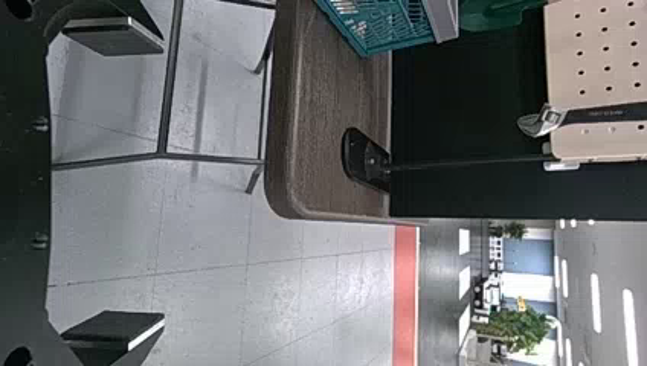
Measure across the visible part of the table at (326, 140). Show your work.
Real span: about 25.3 cm
Edges: (325, 219), (329, 22)
Span in the image = sqrt((329 - 325)^2 + (219 - 22)^2) = 197 px
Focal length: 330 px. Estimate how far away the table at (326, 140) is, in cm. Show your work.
Depth = focal length * real span / span in the image = 330 * 25.3 / 197 = 42.4 cm
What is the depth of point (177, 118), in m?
1.01
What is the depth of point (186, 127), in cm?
103.5
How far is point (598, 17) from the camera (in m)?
0.47
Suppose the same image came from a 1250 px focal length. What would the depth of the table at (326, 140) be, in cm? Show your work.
Depth = focal length * real span / span in the image = 1250 * 25.3 / 197 = 160.5 cm
